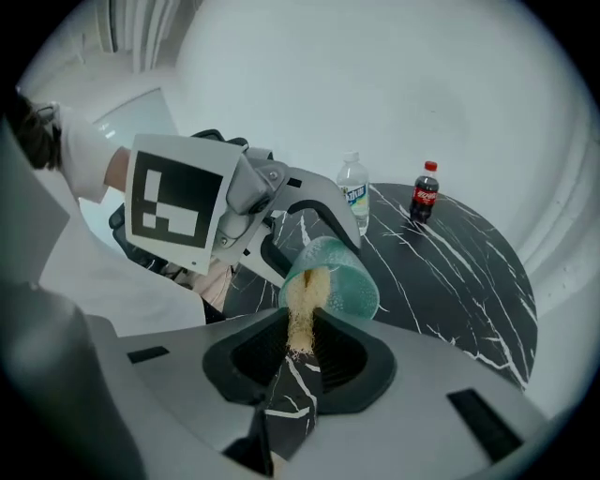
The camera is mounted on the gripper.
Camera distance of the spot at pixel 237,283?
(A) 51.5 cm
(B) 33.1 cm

(B)

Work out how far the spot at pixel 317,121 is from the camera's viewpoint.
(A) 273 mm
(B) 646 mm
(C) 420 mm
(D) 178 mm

(B)

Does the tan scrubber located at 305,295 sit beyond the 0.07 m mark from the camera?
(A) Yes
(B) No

(A)

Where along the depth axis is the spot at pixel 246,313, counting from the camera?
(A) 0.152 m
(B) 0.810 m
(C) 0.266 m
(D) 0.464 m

(C)

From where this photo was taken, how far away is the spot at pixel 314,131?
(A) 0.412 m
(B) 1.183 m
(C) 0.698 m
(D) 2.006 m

(C)

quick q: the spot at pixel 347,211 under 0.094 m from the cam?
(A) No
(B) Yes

(A)

